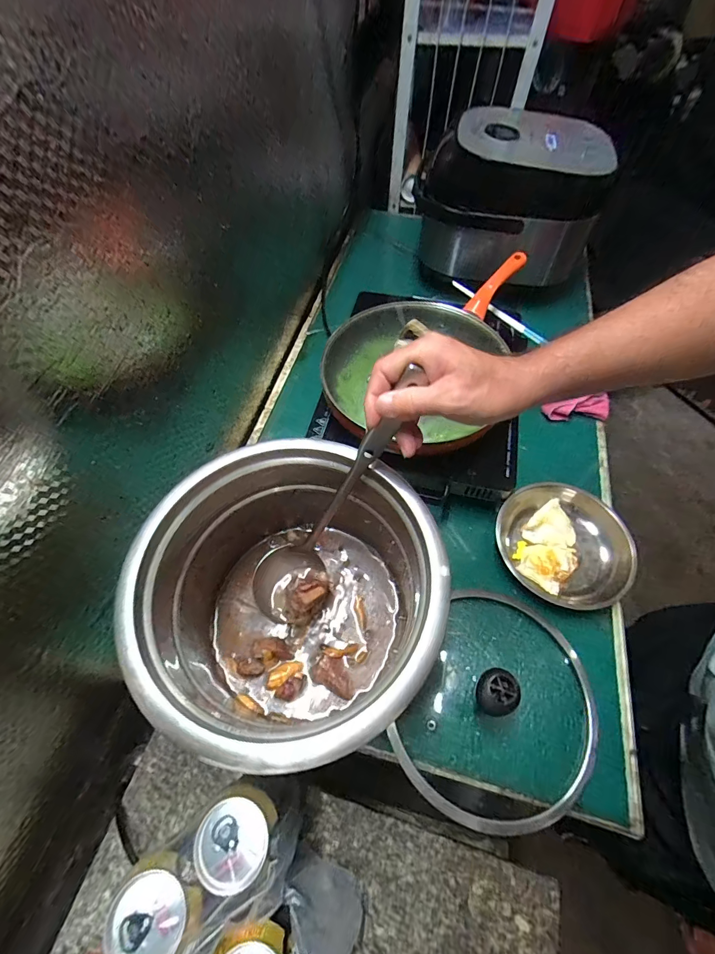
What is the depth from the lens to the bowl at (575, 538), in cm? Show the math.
Edges: (497, 547), (636, 547)
Real size across the line of sight ≈ 19.4 cm
Size in pixels = 636 − 497 = 139 px
Focal length ≈ 390 px
Distance from the camera = focal length × real size / size in pixels = 390 × 19.4 / 139 = 54.4 cm
